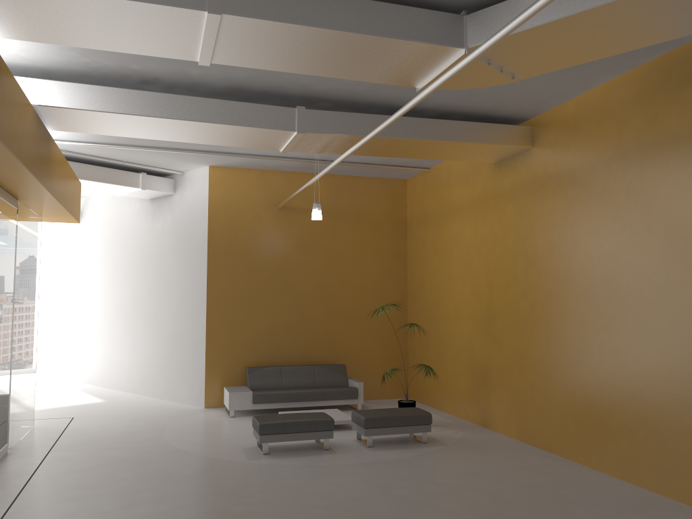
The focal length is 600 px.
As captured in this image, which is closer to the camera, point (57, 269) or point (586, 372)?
point (586, 372)

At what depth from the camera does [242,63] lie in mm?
5441

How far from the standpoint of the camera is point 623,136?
263 inches

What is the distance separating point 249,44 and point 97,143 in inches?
221

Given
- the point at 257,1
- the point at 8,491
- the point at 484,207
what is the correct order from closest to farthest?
the point at 257,1 → the point at 8,491 → the point at 484,207

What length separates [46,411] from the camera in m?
10.7

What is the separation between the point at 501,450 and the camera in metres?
7.90

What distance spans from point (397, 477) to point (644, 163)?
4.33 m

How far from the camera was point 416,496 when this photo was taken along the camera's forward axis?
602cm

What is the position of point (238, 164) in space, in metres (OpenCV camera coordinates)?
(-2.01, -1.77, 11.18)

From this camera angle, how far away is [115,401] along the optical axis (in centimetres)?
1167

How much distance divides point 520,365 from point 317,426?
118 inches

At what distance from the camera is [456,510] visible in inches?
221

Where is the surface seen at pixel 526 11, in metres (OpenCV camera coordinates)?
(1.15, -1.57, 3.80)

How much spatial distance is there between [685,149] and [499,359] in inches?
164

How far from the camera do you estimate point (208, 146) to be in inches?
389

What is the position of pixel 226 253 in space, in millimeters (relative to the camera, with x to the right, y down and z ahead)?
(-2243, -121, 11270)

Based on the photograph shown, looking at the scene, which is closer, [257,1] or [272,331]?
[257,1]

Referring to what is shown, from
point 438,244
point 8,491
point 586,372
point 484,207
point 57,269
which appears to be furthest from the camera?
point 57,269

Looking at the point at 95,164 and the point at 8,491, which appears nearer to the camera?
the point at 8,491

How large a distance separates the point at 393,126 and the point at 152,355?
746 centimetres

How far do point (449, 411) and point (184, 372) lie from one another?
5004mm

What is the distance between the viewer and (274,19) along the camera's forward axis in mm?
4622
